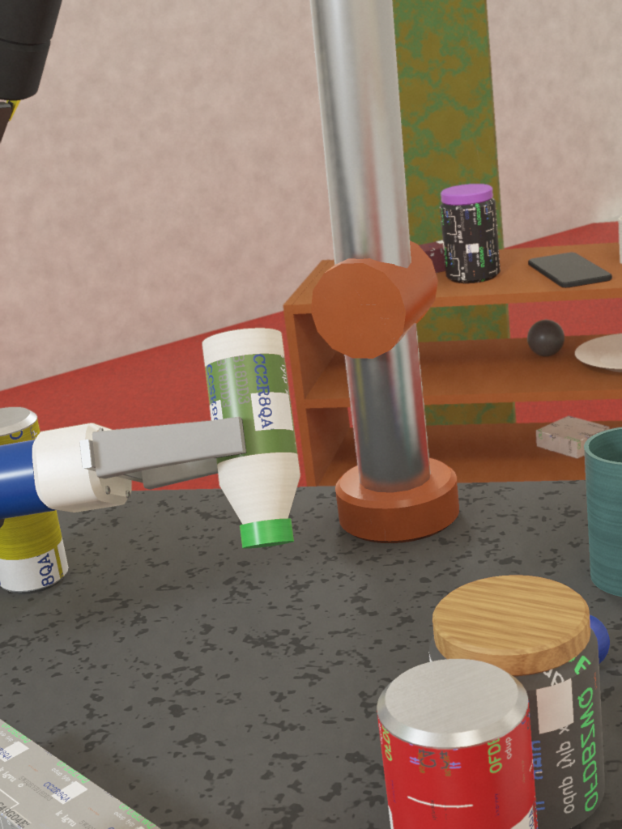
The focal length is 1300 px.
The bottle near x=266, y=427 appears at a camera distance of 73.7 cm.
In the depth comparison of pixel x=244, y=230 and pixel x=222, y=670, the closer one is pixel x=222, y=670.
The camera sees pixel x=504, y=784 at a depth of 54.8 cm.
